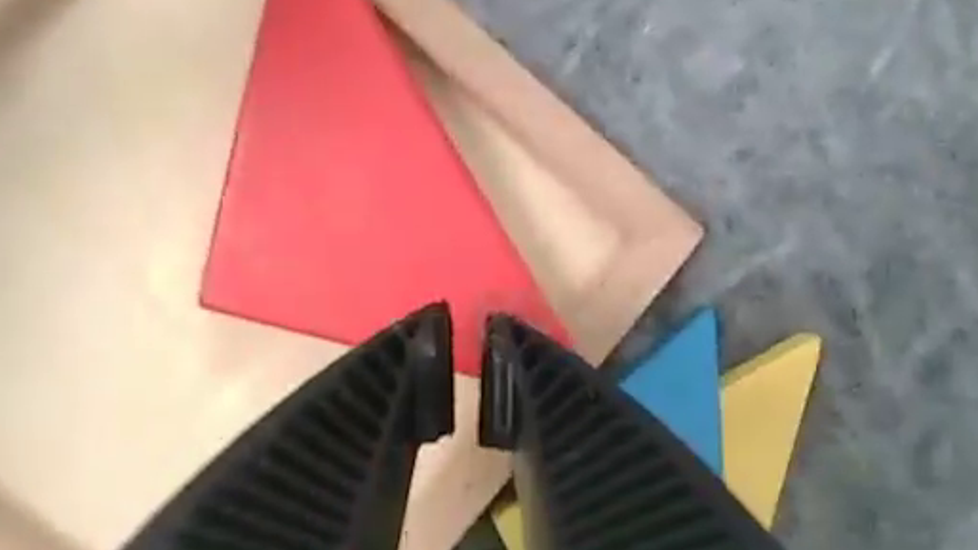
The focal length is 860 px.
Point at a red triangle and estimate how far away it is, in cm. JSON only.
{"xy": [351, 187], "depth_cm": 14.2}
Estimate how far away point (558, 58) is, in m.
0.162
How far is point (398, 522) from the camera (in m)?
0.101
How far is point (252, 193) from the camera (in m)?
0.140
